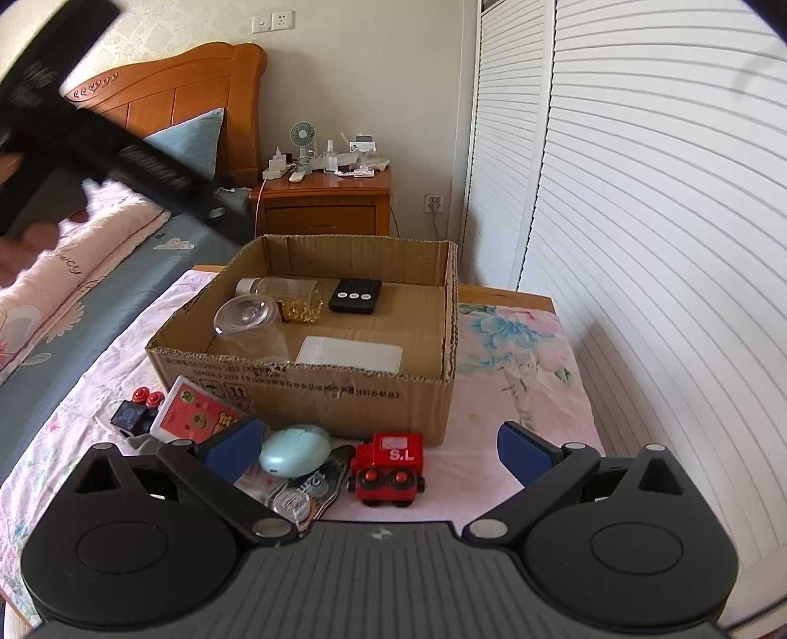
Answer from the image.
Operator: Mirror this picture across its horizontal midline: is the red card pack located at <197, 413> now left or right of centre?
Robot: left
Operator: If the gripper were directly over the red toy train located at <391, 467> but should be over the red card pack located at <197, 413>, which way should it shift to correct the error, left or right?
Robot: left
